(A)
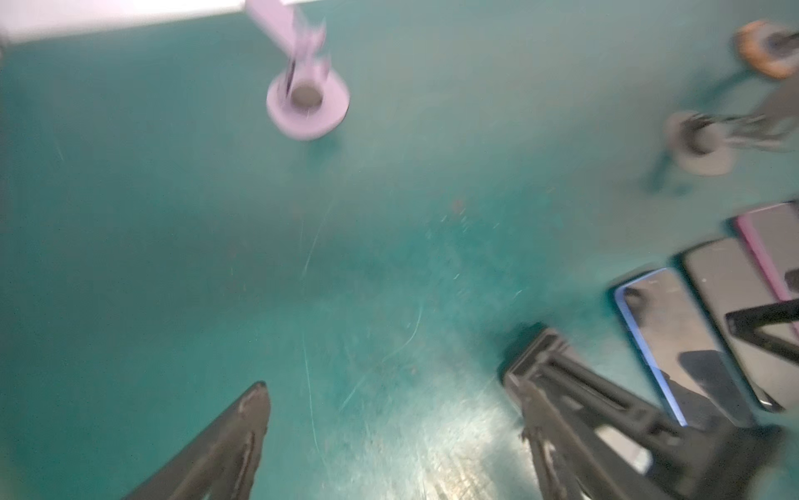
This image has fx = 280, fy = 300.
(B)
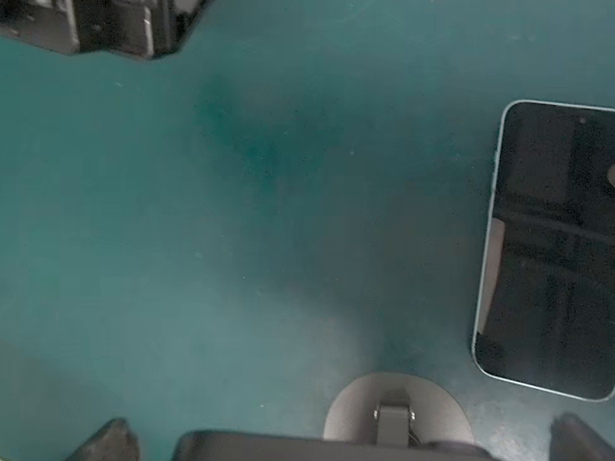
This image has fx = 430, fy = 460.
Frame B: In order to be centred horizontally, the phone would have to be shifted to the left.
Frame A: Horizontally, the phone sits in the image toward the right.
